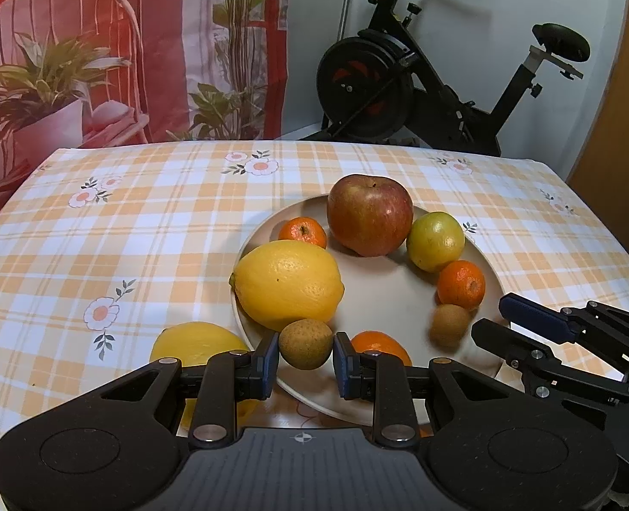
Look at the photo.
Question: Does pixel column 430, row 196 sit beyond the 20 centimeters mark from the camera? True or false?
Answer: True

